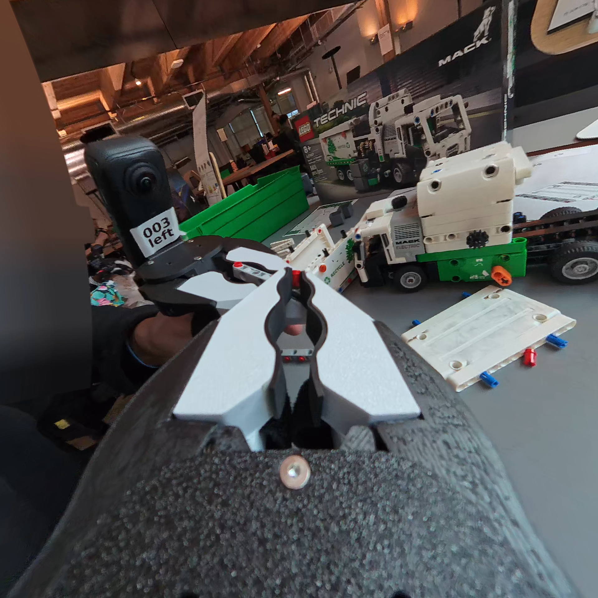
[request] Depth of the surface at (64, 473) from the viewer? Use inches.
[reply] 8.9 in
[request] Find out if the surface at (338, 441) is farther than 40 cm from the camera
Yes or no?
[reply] no
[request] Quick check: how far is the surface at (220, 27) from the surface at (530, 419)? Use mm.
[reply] 5427 mm
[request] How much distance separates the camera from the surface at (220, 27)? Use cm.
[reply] 360.9 cm
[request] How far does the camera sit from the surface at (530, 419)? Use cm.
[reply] 13.2 cm
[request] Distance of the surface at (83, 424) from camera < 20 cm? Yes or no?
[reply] no
